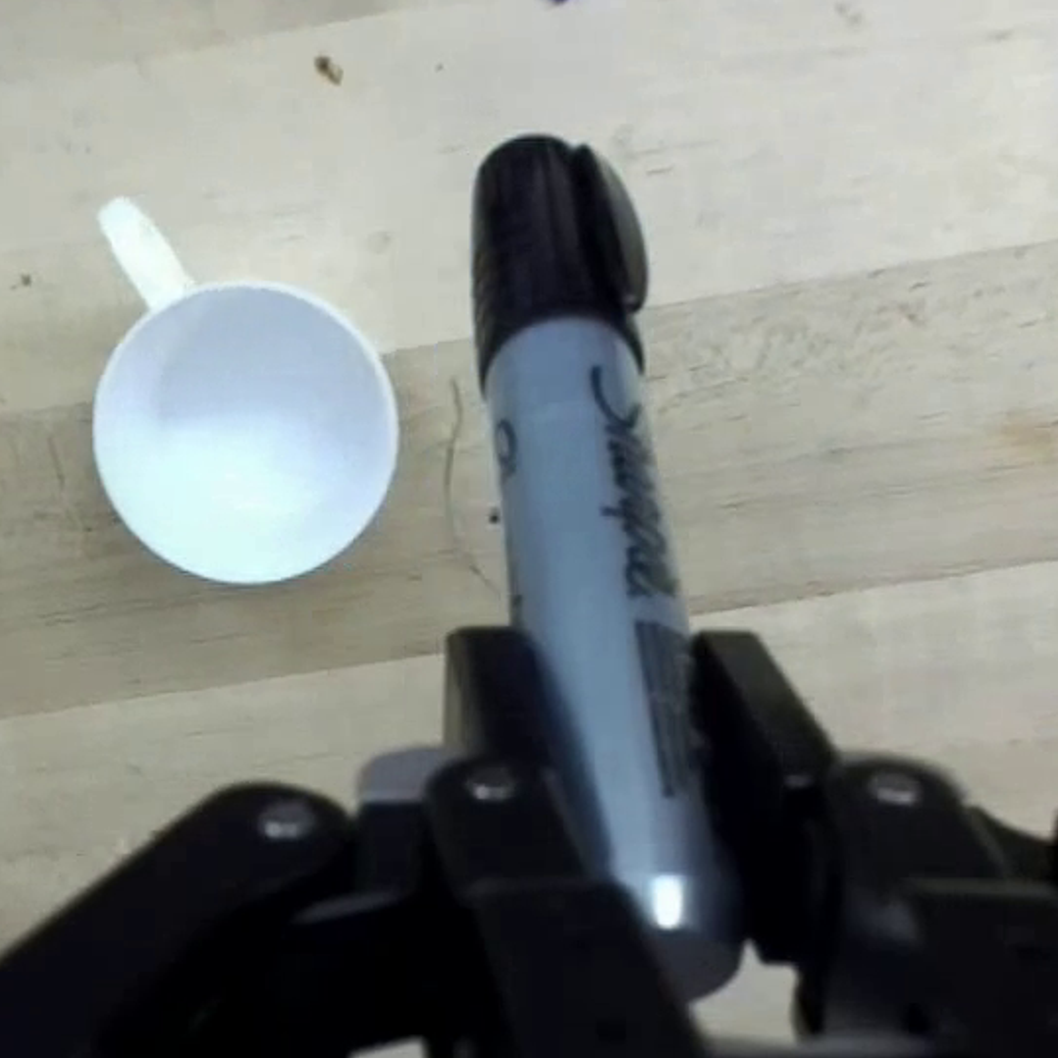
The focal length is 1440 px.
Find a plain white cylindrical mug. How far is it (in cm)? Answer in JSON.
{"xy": [242, 409], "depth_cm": 36.3}
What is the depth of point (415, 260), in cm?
41.3
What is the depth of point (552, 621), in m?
0.163
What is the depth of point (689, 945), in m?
0.140
